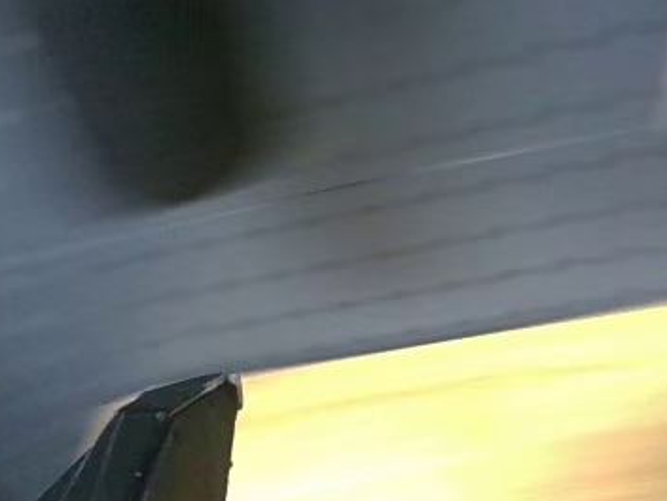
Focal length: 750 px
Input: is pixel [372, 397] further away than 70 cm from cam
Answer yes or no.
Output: no
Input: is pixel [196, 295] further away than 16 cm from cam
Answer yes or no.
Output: yes
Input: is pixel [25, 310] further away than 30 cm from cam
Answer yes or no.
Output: yes
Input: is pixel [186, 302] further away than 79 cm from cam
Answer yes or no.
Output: no
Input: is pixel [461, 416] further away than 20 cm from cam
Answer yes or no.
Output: yes
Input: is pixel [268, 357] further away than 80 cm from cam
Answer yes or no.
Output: no
